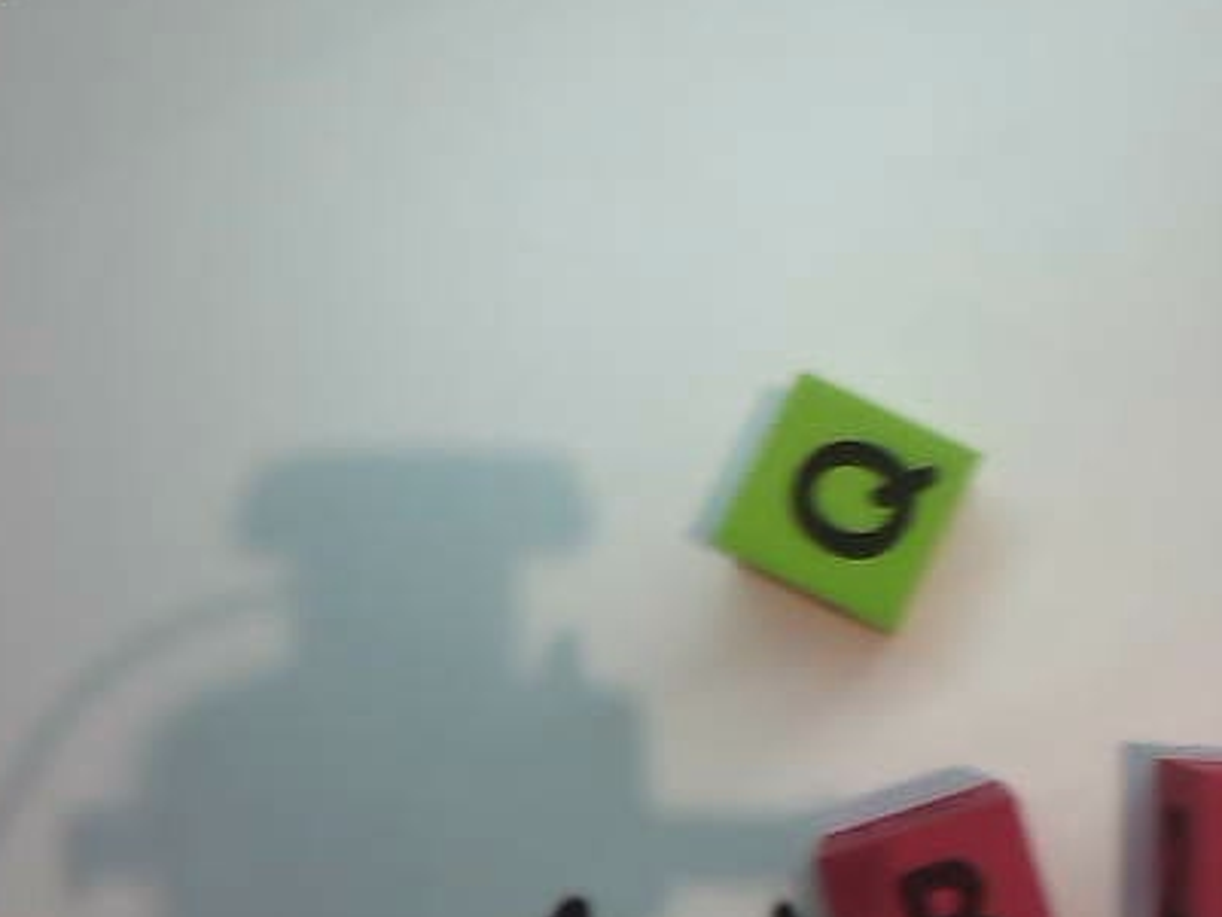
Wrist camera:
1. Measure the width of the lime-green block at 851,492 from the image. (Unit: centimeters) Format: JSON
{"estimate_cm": 4.9}
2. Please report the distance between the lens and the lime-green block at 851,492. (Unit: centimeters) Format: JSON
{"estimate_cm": 34.5}
